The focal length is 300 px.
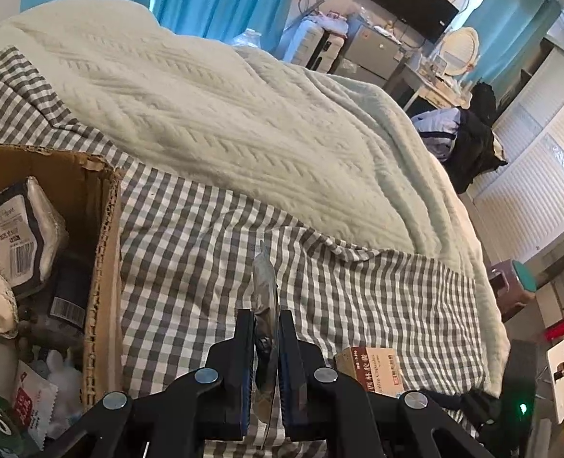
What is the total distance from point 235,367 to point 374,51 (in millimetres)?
2246

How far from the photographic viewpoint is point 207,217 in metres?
0.341

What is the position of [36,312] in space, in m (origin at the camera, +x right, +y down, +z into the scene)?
(-0.182, 0.061, 0.157)

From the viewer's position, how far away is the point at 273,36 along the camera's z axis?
77.53 inches

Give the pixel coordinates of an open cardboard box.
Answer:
(103, 222)

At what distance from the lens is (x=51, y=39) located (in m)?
0.354

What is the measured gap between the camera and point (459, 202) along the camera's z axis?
838mm

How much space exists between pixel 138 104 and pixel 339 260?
1.214 feet

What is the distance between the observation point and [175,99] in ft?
1.341

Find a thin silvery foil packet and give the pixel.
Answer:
(265, 285)

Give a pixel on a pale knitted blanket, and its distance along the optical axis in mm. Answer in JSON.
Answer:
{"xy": [226, 107], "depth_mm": 482}

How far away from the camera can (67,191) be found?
0.161 metres

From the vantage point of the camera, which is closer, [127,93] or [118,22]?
[127,93]

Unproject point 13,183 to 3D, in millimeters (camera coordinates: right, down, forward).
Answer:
(-190, -36, 144)

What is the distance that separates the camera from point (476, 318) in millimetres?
452

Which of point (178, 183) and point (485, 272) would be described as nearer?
point (178, 183)

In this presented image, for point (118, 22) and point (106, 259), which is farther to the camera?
point (118, 22)

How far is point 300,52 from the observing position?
1.748 m

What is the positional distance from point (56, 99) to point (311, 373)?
17.11 inches

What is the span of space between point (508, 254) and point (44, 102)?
113.56 inches
